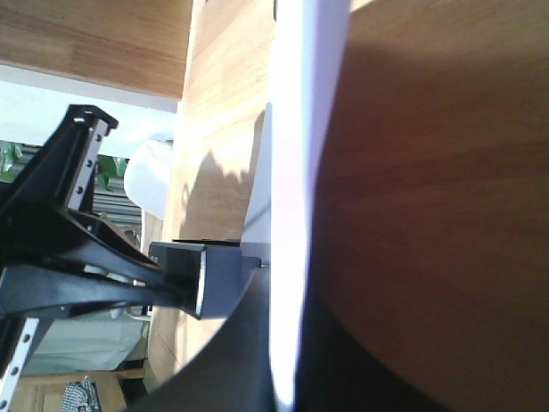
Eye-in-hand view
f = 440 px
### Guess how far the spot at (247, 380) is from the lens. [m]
0.069

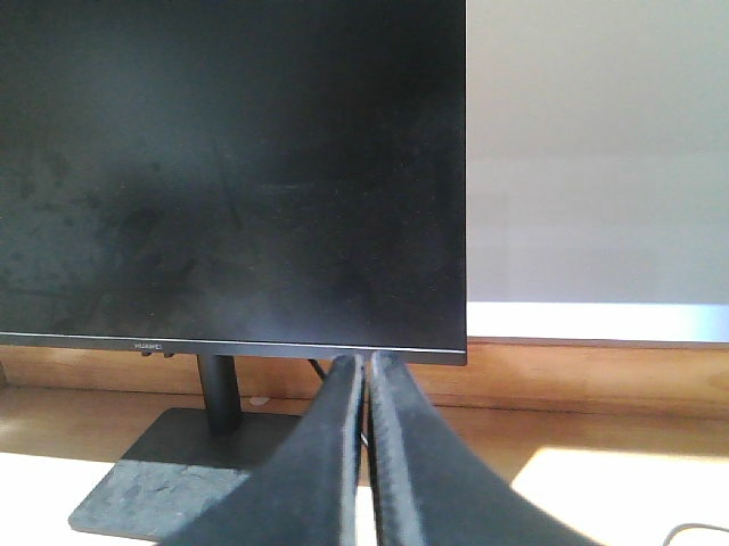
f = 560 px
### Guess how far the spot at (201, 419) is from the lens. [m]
0.643

